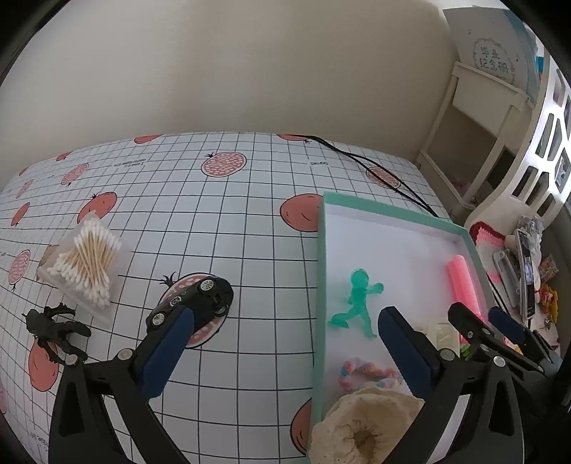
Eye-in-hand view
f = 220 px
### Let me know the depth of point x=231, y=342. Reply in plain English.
The depth of point x=231, y=342 is 15.6 centimetres.

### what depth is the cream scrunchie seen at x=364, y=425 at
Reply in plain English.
The distance from the camera to the cream scrunchie seen at x=364, y=425 comes out to 9.1 centimetres.

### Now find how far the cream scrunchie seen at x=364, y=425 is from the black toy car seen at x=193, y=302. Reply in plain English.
A string stretched from the black toy car seen at x=193, y=302 to the cream scrunchie seen at x=364, y=425 would measure 14.0 centimetres.

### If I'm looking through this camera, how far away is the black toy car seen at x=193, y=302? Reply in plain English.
The distance from the camera to the black toy car seen at x=193, y=302 is 14.1 centimetres.

